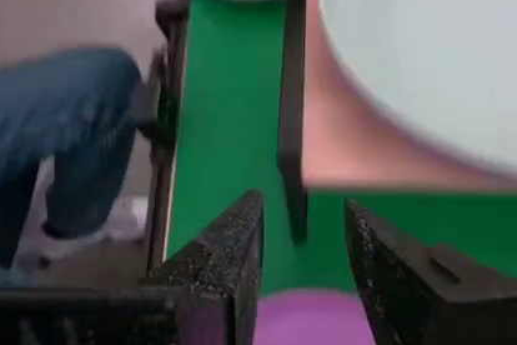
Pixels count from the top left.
(1) Estimate how much forward motion is left before the fingertips draw even with the purple plate at (311,325).
[1] 55.3 centimetres
[2] 13.5 centimetres
[3] 21.6 centimetres
[4] 34.6 centimetres
Solution: 2
(2) Looking at the image, how far left or right of the fingertips is the purple plate at (311,325)?
[1] left: 2.8 centimetres
[2] right: 2.8 centimetres
Solution: 2
